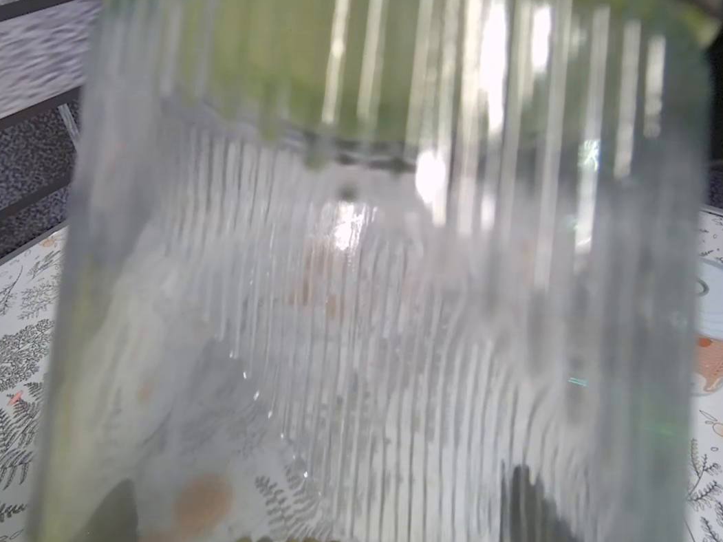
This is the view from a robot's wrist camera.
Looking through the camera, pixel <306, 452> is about 0.06m away.
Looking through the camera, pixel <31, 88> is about 0.45m away.
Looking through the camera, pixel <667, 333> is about 0.07m away.
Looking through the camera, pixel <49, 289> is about 0.43m away.
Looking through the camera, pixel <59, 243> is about 0.48m away.
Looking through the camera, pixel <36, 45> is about 0.44m away.
